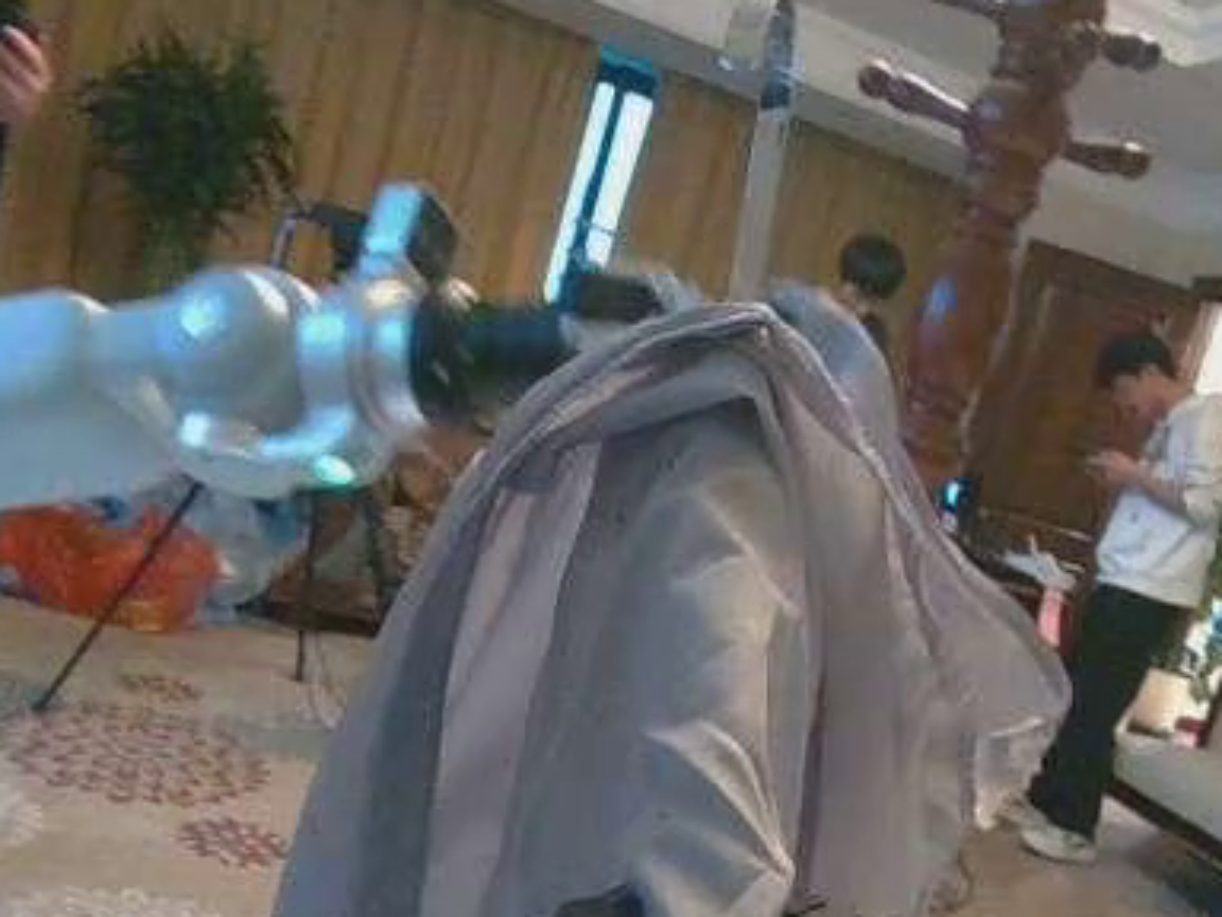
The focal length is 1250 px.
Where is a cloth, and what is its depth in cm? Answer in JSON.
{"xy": [1121, 632], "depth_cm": 375.0}
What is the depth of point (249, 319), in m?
0.56
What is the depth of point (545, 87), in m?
5.03
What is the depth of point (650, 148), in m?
5.26
